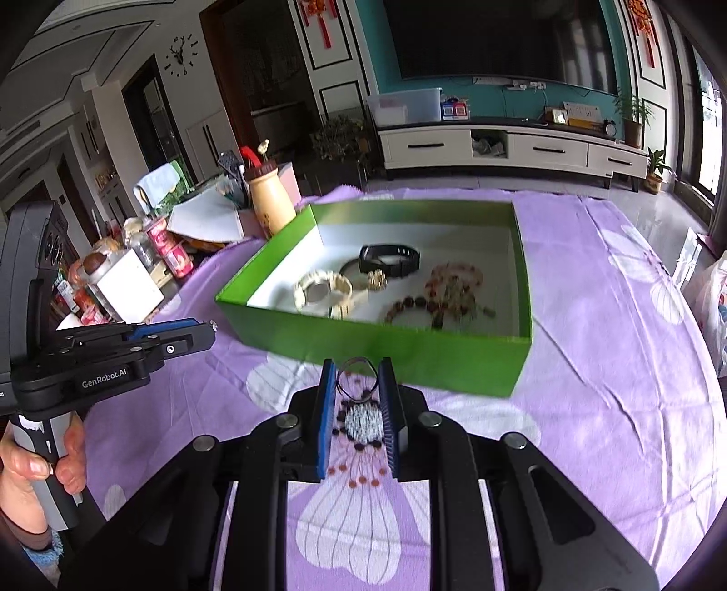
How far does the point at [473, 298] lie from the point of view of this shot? 27.0 cm.
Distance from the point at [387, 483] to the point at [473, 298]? 19.4 cm.
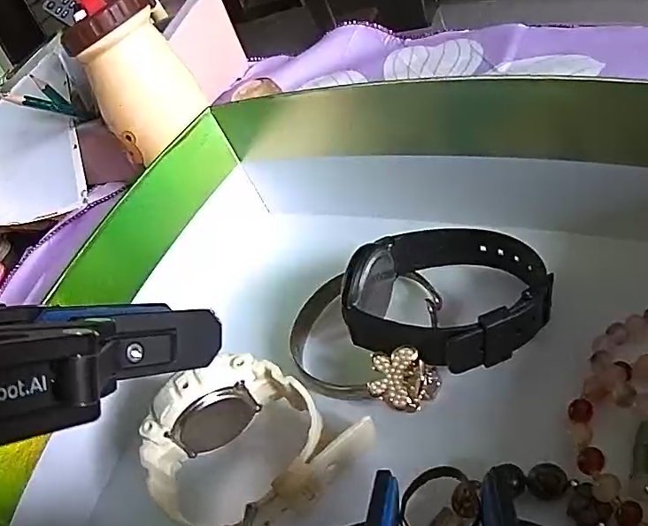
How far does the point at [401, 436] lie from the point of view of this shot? 17.2 cm.
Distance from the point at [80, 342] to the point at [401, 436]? 11.0 cm.
